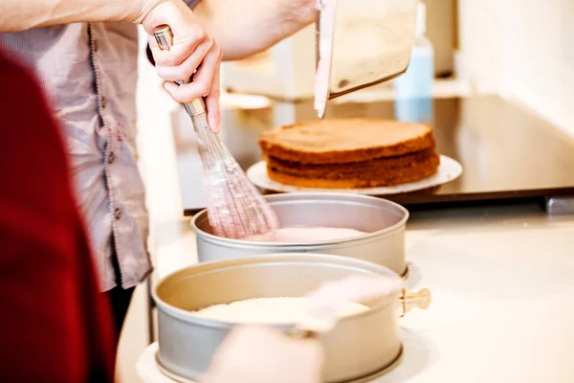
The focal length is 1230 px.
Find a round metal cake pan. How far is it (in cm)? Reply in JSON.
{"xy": [321, 215], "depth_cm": 154.5}
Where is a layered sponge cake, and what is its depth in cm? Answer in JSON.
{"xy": [349, 153], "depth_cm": 171.5}
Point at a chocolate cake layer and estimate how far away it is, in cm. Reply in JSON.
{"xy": [356, 170], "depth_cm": 172.8}
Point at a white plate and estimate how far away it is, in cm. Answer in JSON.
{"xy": [436, 179], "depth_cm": 174.2}
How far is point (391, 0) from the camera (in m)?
1.385
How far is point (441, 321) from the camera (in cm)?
137.0
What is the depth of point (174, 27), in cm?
141.3
